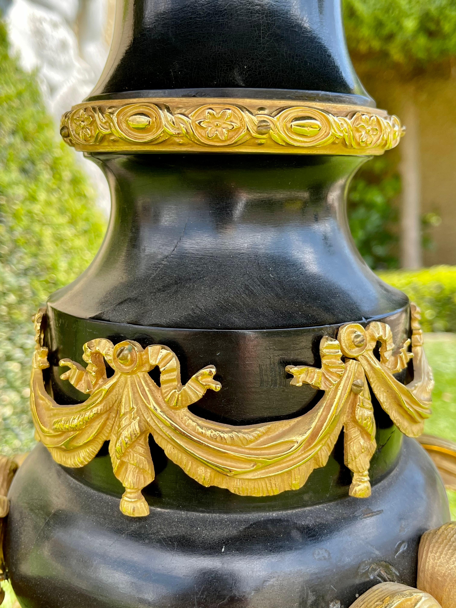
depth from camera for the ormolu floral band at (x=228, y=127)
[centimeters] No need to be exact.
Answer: 57
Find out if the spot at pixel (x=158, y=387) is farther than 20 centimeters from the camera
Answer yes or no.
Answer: yes
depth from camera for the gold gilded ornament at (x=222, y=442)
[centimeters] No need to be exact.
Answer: 57
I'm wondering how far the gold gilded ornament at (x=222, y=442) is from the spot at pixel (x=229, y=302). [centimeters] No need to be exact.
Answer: 10
